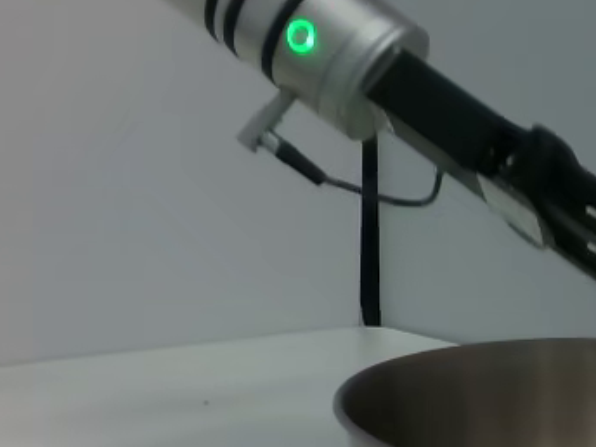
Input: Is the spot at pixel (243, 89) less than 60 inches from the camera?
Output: Yes.
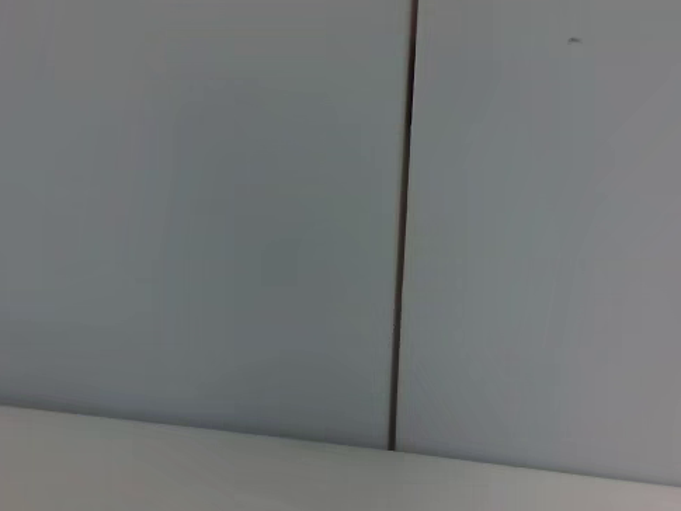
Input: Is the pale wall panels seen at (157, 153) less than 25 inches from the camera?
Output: Yes.
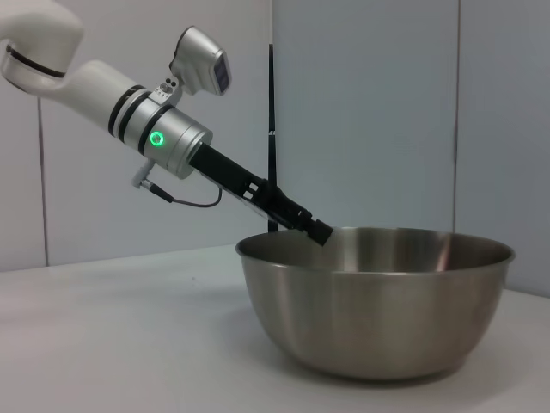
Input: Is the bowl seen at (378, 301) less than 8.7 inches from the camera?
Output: No.
